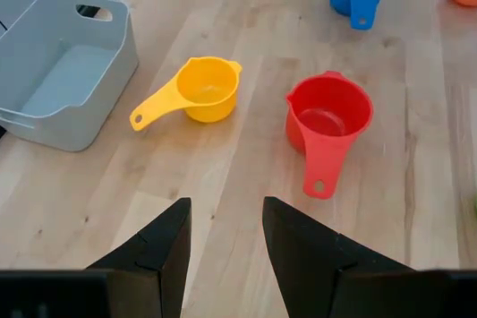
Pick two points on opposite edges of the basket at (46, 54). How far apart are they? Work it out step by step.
Physical span ≈ 15.6 cm
Opposite edges: (8, 28), (116, 101)
Span in pixels = √((116 - 8)² + (101 - 28)²) = 130 px
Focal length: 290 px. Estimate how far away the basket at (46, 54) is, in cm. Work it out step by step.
Distance = focal length × physical span / span in pixels = 290 × 15.6 / 130 = 34.8 cm
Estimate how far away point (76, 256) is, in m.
0.299
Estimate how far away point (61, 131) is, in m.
0.323
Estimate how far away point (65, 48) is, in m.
0.447
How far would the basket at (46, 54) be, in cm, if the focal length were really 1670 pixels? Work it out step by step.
Distance = focal length × physical span / span in pixels = 1670 × 15.6 / 130 = 200.4 cm
